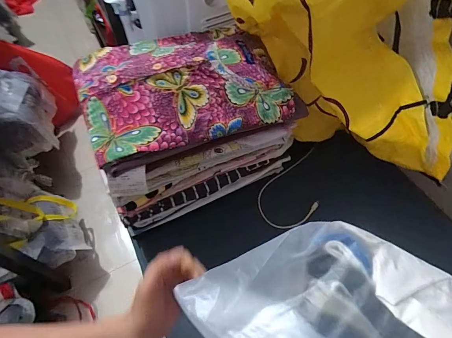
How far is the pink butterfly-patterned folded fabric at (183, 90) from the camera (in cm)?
52.1
